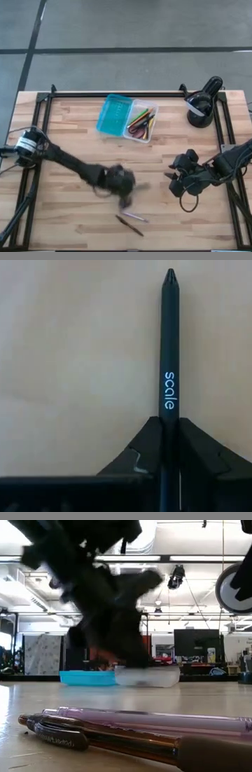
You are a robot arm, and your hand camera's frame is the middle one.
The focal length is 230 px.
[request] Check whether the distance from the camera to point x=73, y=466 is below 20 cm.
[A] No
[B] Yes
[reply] B
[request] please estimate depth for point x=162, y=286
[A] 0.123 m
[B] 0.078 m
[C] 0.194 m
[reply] A
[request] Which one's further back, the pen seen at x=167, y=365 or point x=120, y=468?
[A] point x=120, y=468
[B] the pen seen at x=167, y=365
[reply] B
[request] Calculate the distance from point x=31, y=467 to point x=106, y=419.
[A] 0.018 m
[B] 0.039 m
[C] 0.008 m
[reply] B
